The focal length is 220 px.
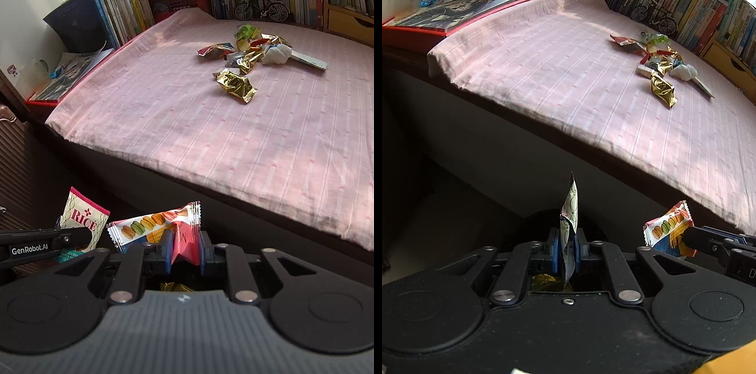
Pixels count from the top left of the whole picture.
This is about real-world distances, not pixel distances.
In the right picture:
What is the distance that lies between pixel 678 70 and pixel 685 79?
0.084 feet

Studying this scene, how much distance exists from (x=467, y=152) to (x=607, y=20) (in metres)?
0.54

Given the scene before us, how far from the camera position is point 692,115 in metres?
0.34

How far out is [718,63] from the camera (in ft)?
1.68

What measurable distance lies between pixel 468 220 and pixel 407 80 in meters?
0.58

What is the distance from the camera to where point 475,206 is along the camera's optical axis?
32.30 inches

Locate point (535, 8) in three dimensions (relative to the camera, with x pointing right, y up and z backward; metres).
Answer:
(-0.072, 0.387, -0.342)

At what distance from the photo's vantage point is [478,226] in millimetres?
794

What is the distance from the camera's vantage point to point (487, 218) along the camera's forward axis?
32.10 inches

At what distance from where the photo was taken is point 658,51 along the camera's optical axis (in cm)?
39.9

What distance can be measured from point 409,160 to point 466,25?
54.5 centimetres

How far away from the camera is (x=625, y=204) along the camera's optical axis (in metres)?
0.42

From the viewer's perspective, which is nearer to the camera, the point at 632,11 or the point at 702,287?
the point at 702,287

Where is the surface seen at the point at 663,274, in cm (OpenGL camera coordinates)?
(3.5, -3.2, -6.9)

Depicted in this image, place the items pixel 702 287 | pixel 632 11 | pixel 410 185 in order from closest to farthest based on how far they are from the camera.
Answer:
pixel 702 287, pixel 632 11, pixel 410 185

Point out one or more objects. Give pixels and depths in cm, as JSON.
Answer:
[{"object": "dark round bin", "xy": [537, 223], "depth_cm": 49.2}]

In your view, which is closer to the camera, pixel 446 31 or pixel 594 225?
pixel 446 31

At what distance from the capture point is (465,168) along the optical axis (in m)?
0.66
